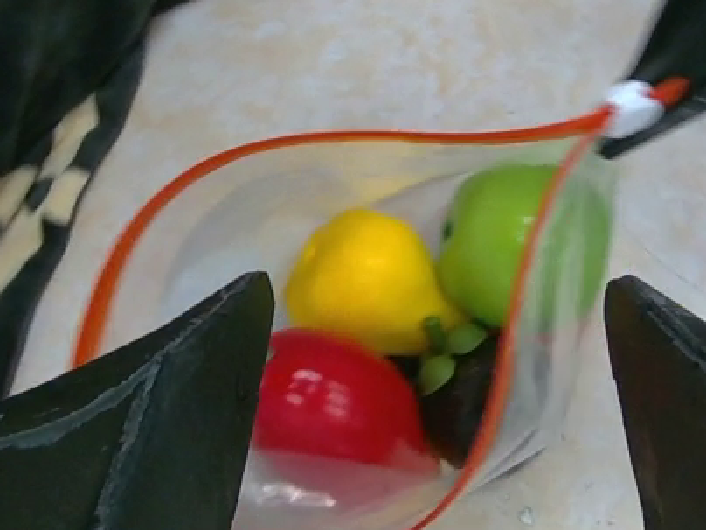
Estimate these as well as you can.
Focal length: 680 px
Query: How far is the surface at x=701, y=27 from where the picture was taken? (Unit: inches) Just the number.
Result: 6.6
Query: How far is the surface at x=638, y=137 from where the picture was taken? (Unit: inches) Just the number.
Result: 7.8
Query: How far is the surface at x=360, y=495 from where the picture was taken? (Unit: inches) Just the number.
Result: 11.1
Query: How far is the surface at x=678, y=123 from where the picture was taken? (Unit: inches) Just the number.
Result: 7.5
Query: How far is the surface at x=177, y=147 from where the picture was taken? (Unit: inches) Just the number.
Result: 19.7
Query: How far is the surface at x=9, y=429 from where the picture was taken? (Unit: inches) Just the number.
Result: 3.0
